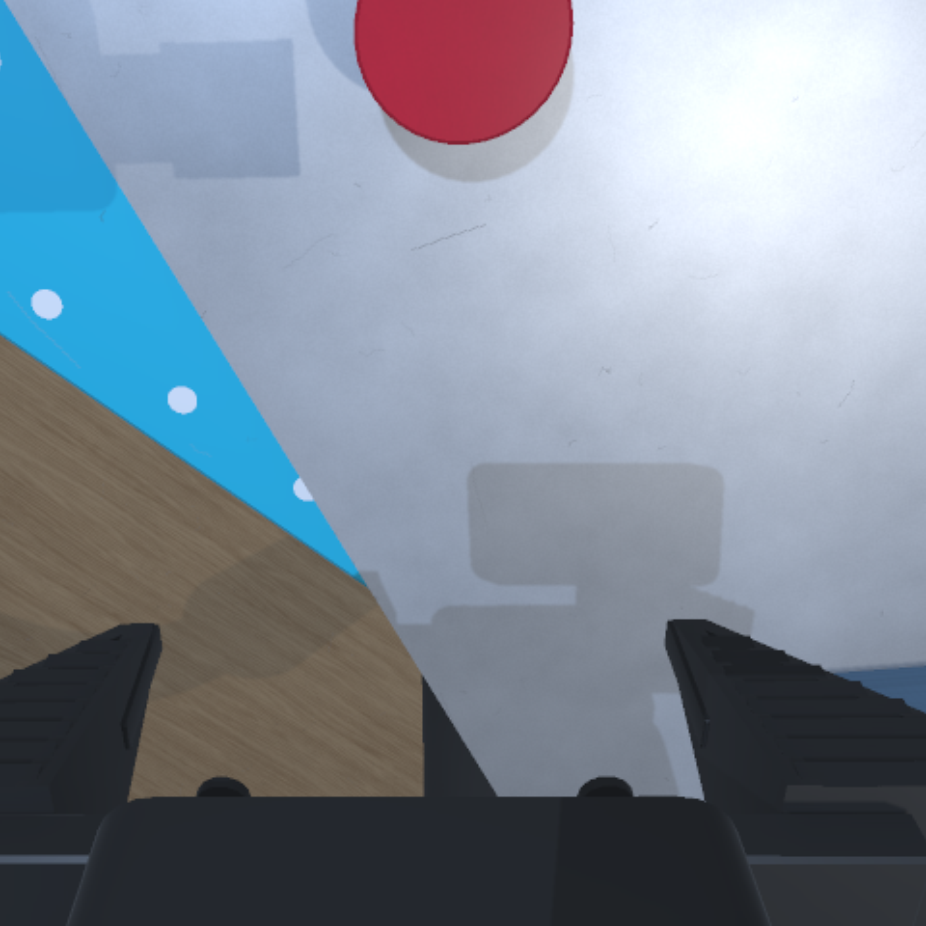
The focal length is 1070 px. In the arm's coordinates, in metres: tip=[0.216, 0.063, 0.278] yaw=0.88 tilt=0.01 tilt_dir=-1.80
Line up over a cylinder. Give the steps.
Cylinder: at (462, 62)
Spot straight below the gripper: (409, 250)
Error right in the picture ≈ 0.014 m
Error up in the picture ≈ 0.054 m
Picture right, in the arm's axes = (cos(yaw), sin(yaw)) = (cos(0.88), sin(0.88)) = (0.637, 0.771)
Picture up, in the arm's axes = (-sin(yaw), cos(yaw)) = (-0.771, 0.637)
Move = error right × picture right + error up × picture up = 0.014 × (0.637, 0.771) + 0.054 × (-0.771, 0.637) = (-0.033, 0.045) m
New position = tip + move = (0.216, 0.063) + (-0.033, 0.045) = (0.183, 0.108) m
Length of the move = √((-0.033)² + 0.045²) = 0.056 m
Lined up to begin with (within 0.02 m)? 0.056 ≥ 0.02, so no
